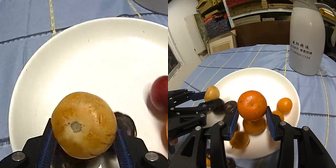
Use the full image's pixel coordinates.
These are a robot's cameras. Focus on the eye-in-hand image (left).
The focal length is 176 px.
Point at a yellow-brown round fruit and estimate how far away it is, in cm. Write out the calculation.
Position in the image: (83, 124)
Endpoints: (62, 98), (105, 152)
Apparent span = sqrt((105 - 62)**2 + (152 - 98)**2) = 69 px
Real span ~ 4.2 cm
Depth = focal length * real span / apparent span = 176 * 4.2 / 69 = 10.7 cm
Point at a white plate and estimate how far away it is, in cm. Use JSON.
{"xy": [100, 40], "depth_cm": 23.3}
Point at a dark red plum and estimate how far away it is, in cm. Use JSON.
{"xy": [166, 93], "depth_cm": 16.0}
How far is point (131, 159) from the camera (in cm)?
7.7
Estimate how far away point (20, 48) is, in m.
0.255
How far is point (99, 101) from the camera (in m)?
0.110
